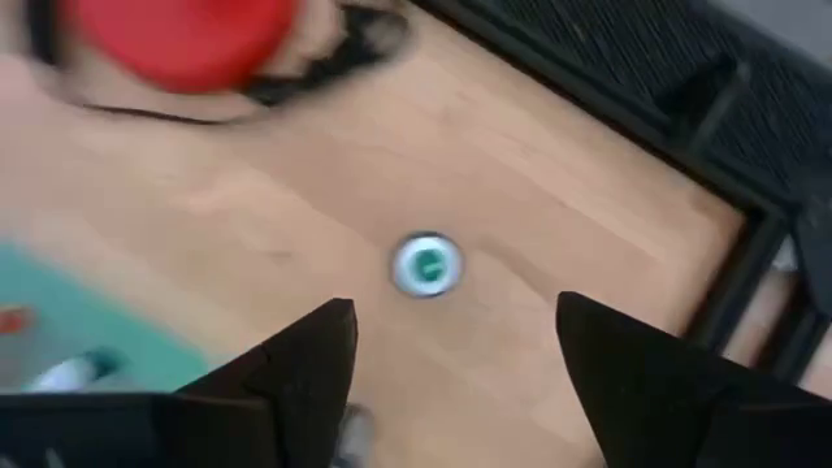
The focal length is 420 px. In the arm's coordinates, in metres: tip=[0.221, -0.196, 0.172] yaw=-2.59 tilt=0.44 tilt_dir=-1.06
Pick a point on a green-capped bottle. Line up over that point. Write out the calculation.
Green-capped bottle: at (425, 264)
Where the gripper would land: (429, 283)
Offset right in the image ≈ -0.002 m
Offset up in the image ≈ 0.013 m
Image right, in the arm's axes = (cos(yaw), sin(yaw)) = (cos(-2.59), sin(-2.59)) = (-0.852, -0.524)
Image up, in the arm's axes = (-sin(yaw), cos(yaw)) = (0.524, -0.852)
Move = offset right * image right + offset up * image up = -0.002 * (-0.852, -0.524) + 0.013 * (0.524, -0.852) = (0.009, -0.010) m
New position = tip + move = (0.221, -0.196) + (0.009, -0.010) = (0.230, -0.206) m
Distance to move = sqrt(0.009^2 + (-0.010)^2) = 0.013 m
Lined up before moving (within 0.02 m)? 0.013 < 0.02, so yes
